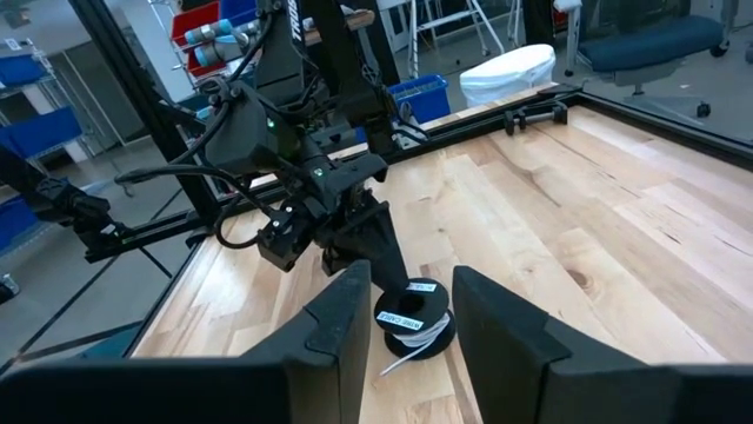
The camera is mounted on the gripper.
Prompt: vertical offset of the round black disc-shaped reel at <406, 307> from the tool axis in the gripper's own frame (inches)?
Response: down: 5.5 in

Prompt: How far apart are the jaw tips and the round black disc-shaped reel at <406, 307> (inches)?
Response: 9.2 in

